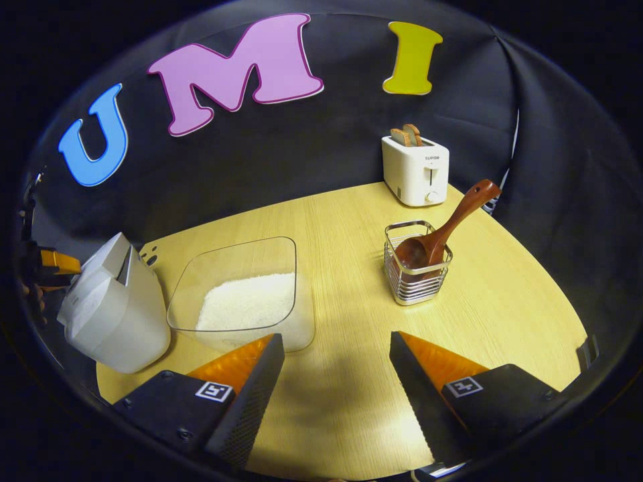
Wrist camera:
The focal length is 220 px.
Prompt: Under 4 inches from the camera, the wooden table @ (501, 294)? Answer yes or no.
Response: no

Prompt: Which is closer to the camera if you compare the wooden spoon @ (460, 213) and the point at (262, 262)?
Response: the wooden spoon @ (460, 213)

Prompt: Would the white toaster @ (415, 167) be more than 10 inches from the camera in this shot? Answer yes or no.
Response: yes

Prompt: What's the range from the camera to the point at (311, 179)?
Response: 23.7 inches

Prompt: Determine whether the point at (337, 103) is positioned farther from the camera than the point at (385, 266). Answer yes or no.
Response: yes

